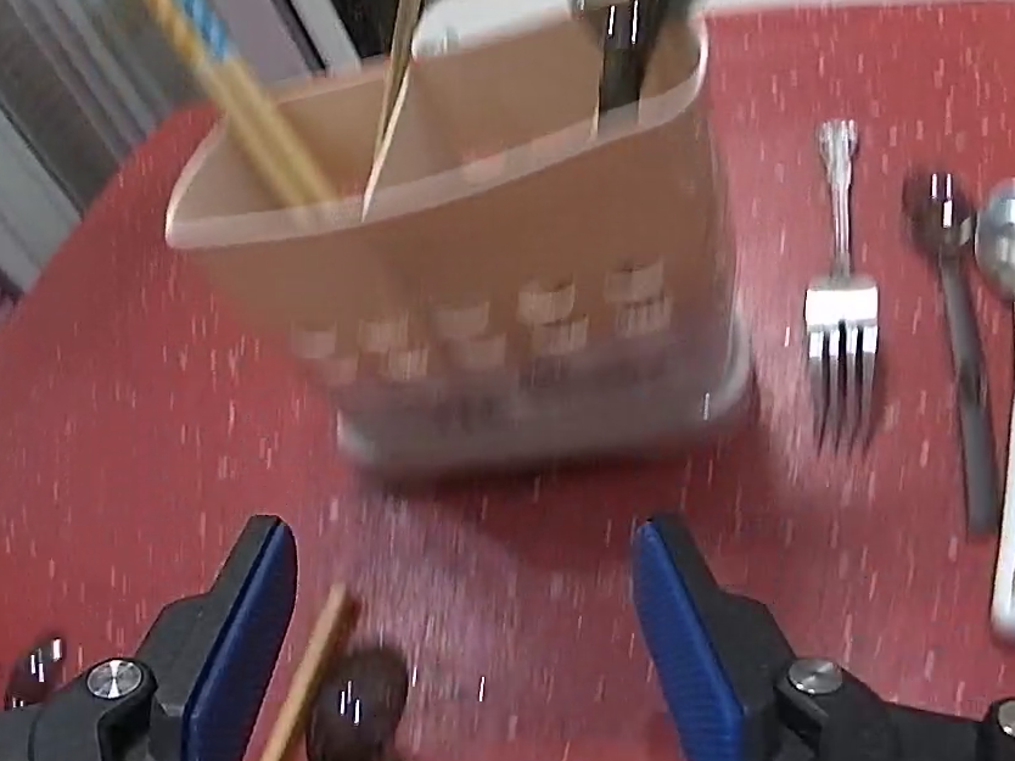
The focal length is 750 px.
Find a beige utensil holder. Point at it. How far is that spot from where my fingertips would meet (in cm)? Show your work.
Where the fingertips would meet: pixel (466, 552), depth ≈ 12.9 cm
Beige utensil holder: pixel (525, 296), depth ≈ 19.6 cm
Forward = object depth - fingertip depth = 19.6 - 12.9 = 6.7 cm
Right of the fingertips ≈ 1.6 cm
Down from the fingertips ≈ -4.9 cm
Distance = sqrt(forward^2 + right^2 + down^2) = sqrt(6.7^2 + 1.6^2 + (-4.9)^2) = 8.5 cm
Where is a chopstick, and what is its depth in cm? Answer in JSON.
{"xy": [335, 620], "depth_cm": 24.5}
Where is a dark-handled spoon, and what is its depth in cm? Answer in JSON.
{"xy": [937, 208], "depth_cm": 25.5}
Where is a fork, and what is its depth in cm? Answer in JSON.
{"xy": [842, 307], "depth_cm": 23.4}
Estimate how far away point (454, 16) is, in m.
1.988
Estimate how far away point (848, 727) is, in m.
0.066
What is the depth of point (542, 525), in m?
0.248
